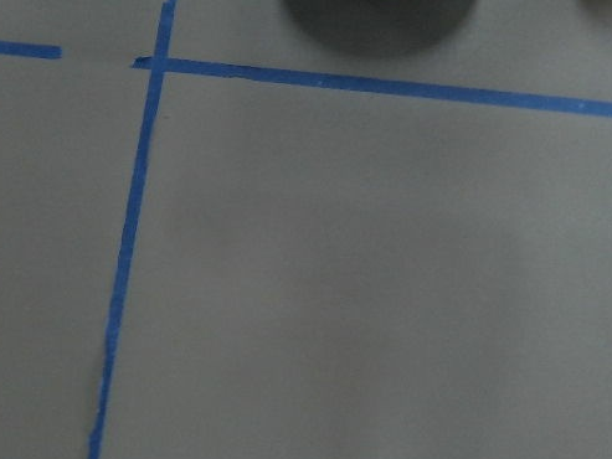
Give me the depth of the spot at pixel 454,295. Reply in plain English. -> It's 36.8 centimetres away.
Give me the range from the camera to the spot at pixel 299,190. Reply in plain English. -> Around 38.1 centimetres.
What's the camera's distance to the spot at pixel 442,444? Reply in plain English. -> It's about 35.7 centimetres away.
